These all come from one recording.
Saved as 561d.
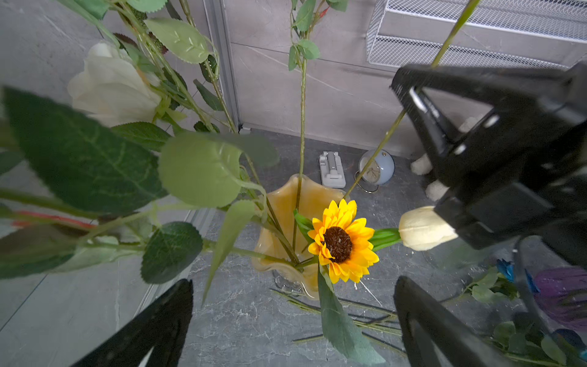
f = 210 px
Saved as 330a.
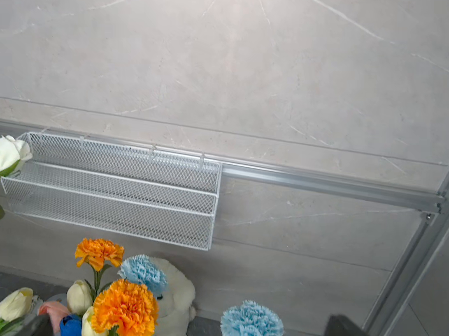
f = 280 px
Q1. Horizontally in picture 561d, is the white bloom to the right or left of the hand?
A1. left

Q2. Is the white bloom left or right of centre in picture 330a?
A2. left

